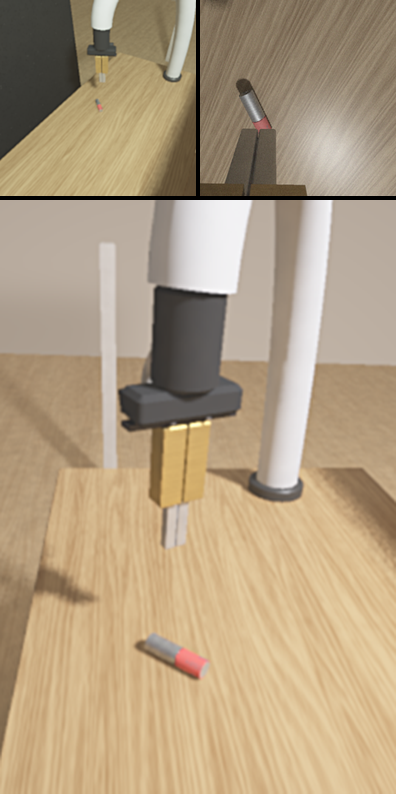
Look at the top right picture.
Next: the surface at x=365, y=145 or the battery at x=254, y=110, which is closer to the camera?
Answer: The battery at x=254, y=110
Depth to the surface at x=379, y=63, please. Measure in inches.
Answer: ~9.2in
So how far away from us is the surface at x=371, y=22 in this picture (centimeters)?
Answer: ~21.5cm
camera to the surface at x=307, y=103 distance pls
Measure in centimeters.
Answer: ~24.0cm
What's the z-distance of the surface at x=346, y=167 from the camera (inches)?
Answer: ~11.1in
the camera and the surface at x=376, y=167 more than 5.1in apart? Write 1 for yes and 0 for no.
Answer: 1
